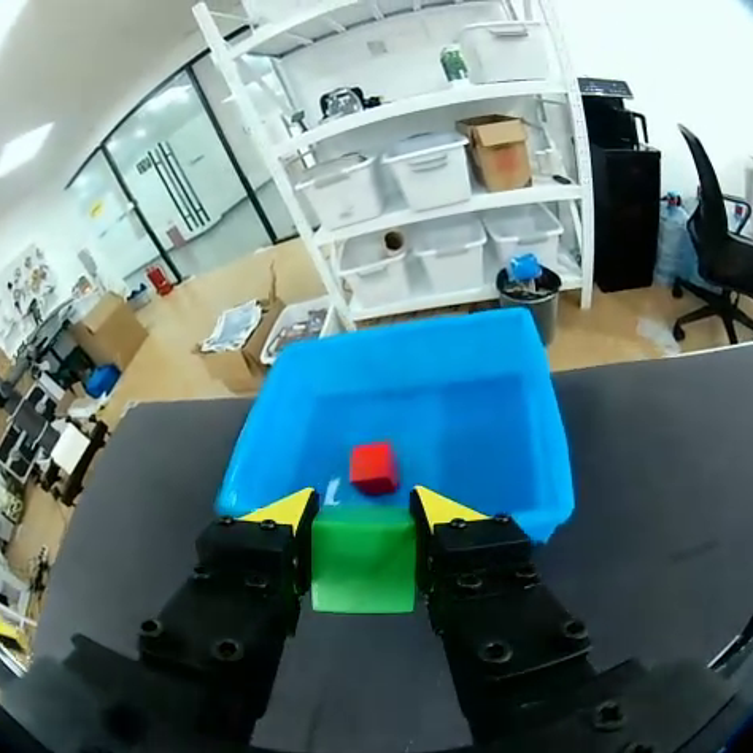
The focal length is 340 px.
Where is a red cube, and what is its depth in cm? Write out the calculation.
Position in the image: (374, 464)
Edges: (350, 468), (396, 468)
Span in the image = 396 − 350 = 46 px
Physical span ≈ 3.3 cm
Depth = focal length × physical span ÷ span in the image = 340 × 3.3 ÷ 46 = 24.4 cm
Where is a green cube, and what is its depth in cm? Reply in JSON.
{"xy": [362, 556], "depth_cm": 9.0}
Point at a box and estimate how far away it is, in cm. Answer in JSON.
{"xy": [509, 413], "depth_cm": 25.9}
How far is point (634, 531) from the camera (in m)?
0.158
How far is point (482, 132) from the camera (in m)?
0.853
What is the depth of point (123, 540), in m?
0.276
